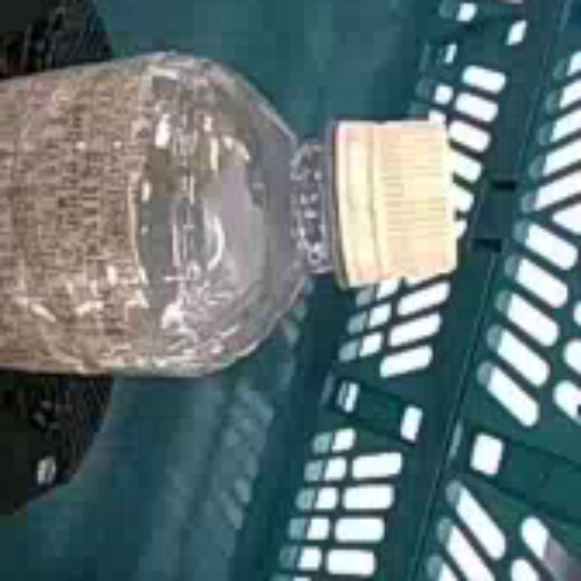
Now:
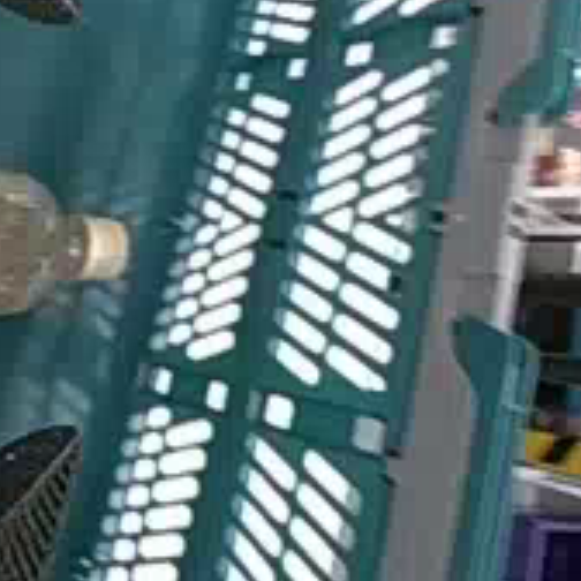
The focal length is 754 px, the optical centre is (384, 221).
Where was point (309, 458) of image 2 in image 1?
[528, 524]
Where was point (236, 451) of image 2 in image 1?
[432, 496]
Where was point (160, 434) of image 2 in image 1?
[346, 460]
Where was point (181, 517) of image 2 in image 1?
[363, 563]
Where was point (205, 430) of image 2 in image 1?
[396, 464]
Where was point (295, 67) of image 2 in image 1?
[515, 31]
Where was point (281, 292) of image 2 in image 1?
[496, 305]
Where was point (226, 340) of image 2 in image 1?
[422, 357]
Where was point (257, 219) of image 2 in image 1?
[463, 213]
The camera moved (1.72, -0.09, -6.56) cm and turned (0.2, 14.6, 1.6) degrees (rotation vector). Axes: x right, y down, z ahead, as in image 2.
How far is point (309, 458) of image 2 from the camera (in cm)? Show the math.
In image 1: (528, 524)
Lens distortion: small
Without the rotation = (528, 524) rotated by (-0.2, -14.6, -1.6) degrees = (342, 520)
Shift in y = 520 - 458 = 62 px
Pixels from centre = 520 - 221 = 299 px
Depth = (focal length · move down - pixels from centre · move ahead) / shift = (754 · (-0.09) - 299 · (-6.56)) / 62 = (-67.86 - (-1961.44)) / 62 = 1893.58 / 62 = 30.5 cm
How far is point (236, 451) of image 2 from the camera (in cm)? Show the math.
In image 1: (432, 496)
Lens distortion: small
Without the rotation = (432, 496) rotated by (-0.2, -14.6, -1.6) degrees = (246, 504)
Shift in y = 504 - 451 = 53 px
Pixels from centre = 504 - 221 = 283 px
Depth = (focal length · move down - pixels from centre · move ahead) / shift = (754 · (-0.09) - 283 · (-6.56)) / 53 = (-67.86 - (-1856.48)) / 53 = 1788.62 / 53 = 33.7 cm
